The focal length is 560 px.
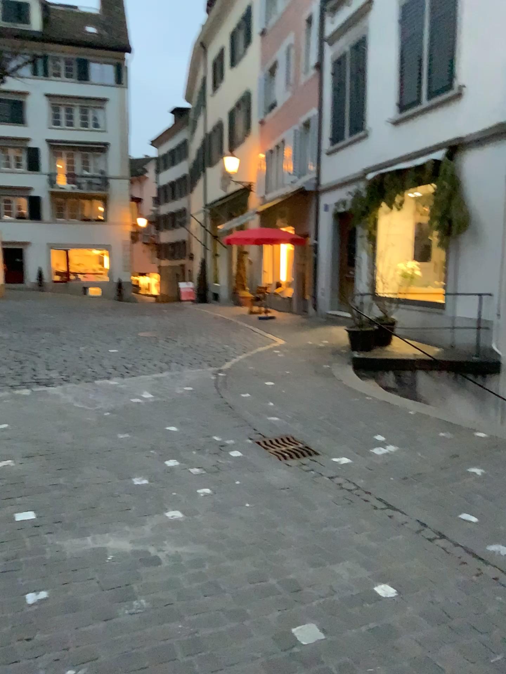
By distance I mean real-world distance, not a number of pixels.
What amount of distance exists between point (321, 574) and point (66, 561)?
1.18 meters

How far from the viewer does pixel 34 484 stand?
11.4 ft

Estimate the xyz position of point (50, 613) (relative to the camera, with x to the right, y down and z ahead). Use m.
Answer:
(-0.79, 1.11, 2.19)

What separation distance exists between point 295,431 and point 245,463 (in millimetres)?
821

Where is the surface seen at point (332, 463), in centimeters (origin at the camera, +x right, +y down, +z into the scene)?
(57, 96, 400)

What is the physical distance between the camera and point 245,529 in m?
2.96

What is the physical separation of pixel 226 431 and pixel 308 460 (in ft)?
2.93

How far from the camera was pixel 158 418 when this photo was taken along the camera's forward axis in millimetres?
4961

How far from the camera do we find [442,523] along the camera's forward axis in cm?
306

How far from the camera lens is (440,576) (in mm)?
2535

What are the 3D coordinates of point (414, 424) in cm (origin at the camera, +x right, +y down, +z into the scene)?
(138, 81, 477)

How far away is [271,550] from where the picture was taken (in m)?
2.74

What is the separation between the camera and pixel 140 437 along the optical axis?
448 cm

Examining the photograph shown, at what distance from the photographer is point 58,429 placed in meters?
4.53

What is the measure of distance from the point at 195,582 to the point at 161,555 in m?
0.28

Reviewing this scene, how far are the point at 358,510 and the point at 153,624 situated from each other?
148 centimetres

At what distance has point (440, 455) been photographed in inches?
160
